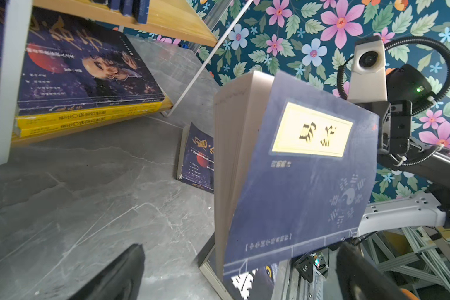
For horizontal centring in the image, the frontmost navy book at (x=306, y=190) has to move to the left.
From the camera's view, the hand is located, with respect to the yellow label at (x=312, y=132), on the left.
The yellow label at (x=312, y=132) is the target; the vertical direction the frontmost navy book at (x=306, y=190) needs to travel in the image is up.
